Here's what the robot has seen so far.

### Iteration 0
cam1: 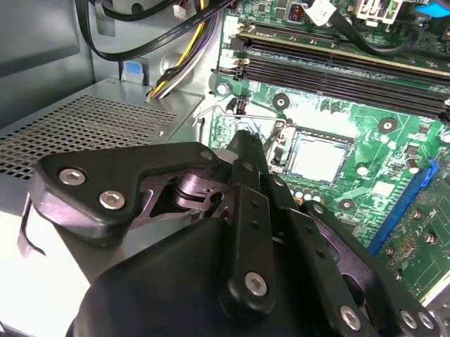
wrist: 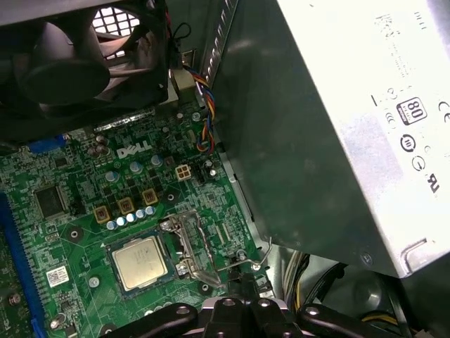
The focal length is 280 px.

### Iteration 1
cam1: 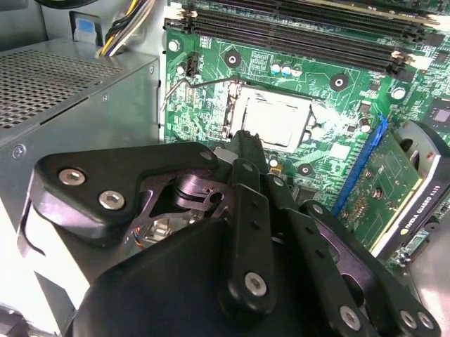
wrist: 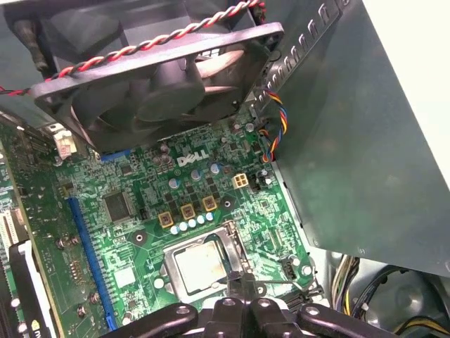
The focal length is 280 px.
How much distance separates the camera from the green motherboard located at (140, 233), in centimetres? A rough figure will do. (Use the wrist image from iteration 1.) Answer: The green motherboard located at (140, 233) lies at roughly 22 cm from the camera.
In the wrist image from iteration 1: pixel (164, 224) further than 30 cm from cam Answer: no
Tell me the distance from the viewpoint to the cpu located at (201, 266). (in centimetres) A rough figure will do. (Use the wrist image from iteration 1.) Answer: The photo places the cpu located at (201, 266) at a depth of 22 cm.
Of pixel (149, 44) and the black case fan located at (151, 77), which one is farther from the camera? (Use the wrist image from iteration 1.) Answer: Between pixel (149, 44) and the black case fan located at (151, 77), the one that lies farther from the camera is the black case fan located at (151, 77).
